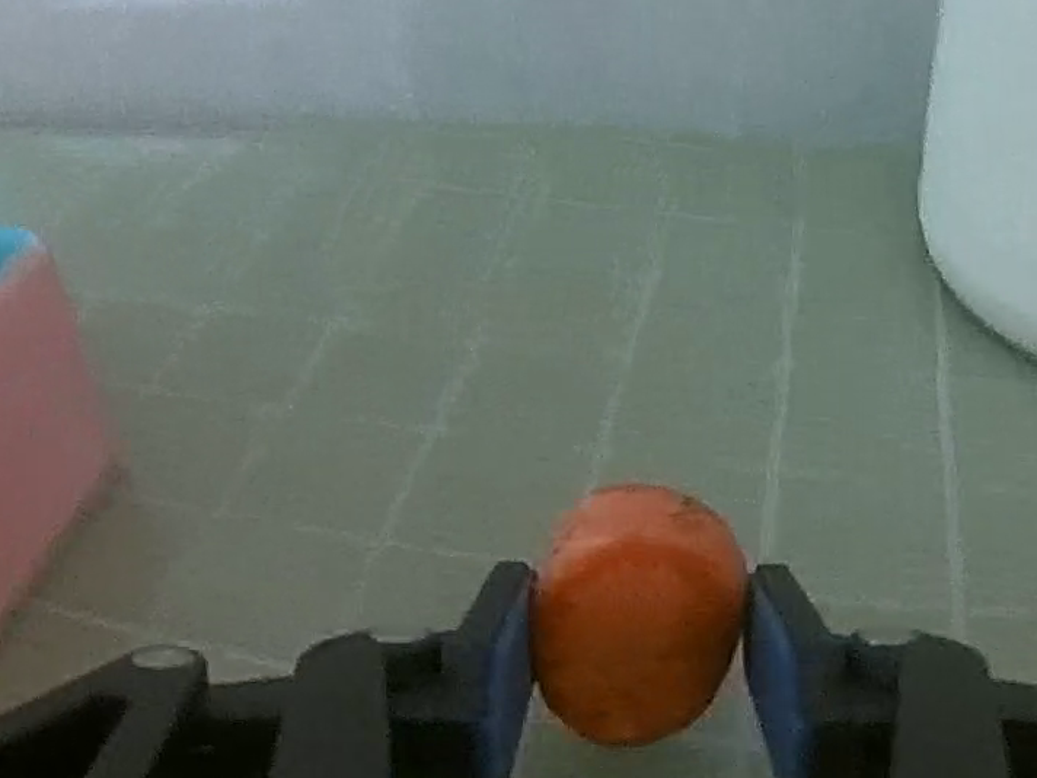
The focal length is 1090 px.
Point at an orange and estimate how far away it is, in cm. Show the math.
Position in the image: (638, 603)
Edge pixels: (617, 747), (657, 487)
Size in the image = sqrt((657 - 617)^2 + (747 - 487)^2) = 263 px
Physical size ≈ 3.2 cm
Distance = focal length * physical size / size in the image = 1090 * 3.2 / 263 = 13.3 cm
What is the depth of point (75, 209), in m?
0.322
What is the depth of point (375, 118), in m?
0.382
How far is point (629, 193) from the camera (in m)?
0.318
